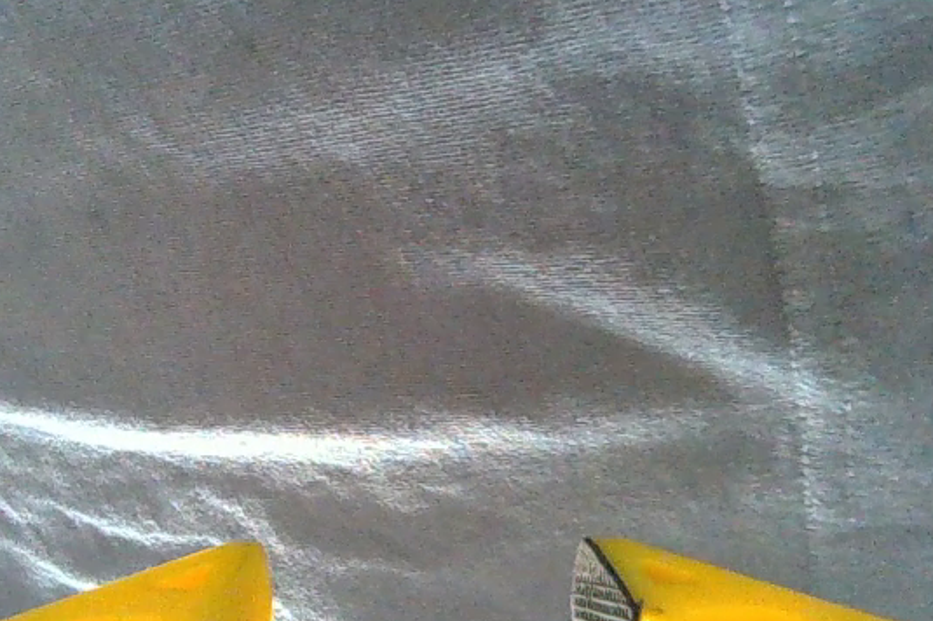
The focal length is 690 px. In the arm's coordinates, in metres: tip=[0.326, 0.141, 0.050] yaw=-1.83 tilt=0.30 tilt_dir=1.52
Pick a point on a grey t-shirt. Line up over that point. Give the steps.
Grey t-shirt: at (419, 246)
Spot straight below the gripper: (483, 401)
Error right in the image: about -0.012 m
Error up in the image: about 0.030 m
Image right, in the arm's axes = (cos(yaw), sin(yaw)) = (cos(-1.83), sin(-1.83)) = (-0.256, -0.967)
Image up, in the arm's axes = (-sin(yaw), cos(yaw)) = (0.967, -0.256)
Move = error right * image right + error up * image up = -0.012 * (-0.256, -0.967) + 0.030 * (0.967, -0.256) = (0.032, 0.004) m
Goal = tip + move = (0.326, 0.141) + (0.032, 0.004) = (0.358, 0.145) m
Length of the move = sqrt(0.032^2 + 0.004^2) = 0.032 m
Lined up before moving (within 0.02 m)? 0.032 >= 0.02, so no
